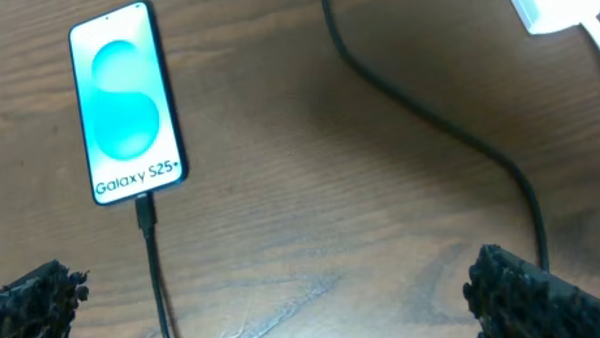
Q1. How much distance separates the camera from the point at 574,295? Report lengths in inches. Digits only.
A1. 2.9

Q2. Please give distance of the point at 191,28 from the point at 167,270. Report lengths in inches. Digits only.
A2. 7.4

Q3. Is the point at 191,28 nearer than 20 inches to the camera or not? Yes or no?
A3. yes

